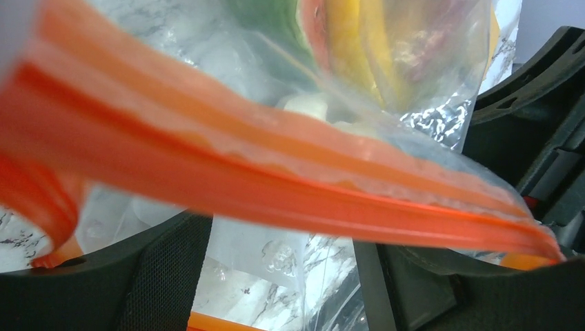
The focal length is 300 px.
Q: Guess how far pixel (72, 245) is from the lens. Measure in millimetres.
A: Depth: 121 millimetres.
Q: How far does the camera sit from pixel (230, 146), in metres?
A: That's 0.146 metres.
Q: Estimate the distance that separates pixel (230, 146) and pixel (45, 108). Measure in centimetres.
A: My estimate is 7.0 centimetres.
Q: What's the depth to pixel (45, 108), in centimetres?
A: Roughly 10.1 centimetres.
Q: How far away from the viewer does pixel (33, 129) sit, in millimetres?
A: Pixel (33, 129) sits about 99 millimetres away.
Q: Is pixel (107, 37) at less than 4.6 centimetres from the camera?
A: No
